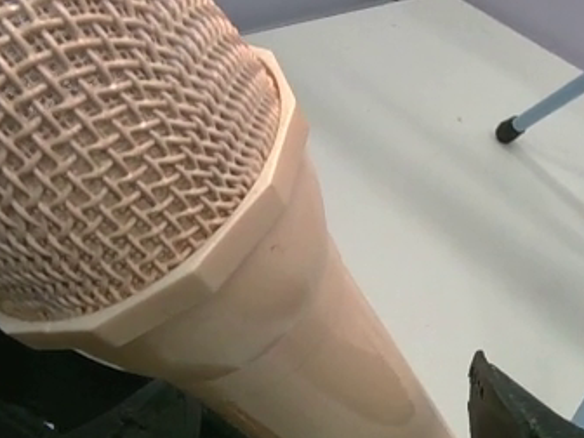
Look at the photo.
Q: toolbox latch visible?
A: No
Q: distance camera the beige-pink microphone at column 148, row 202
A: The beige-pink microphone at column 148, row 202 sits about 0.078 metres away.
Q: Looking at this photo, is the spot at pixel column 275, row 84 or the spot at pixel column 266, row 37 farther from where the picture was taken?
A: Looks like the spot at pixel column 266, row 37.
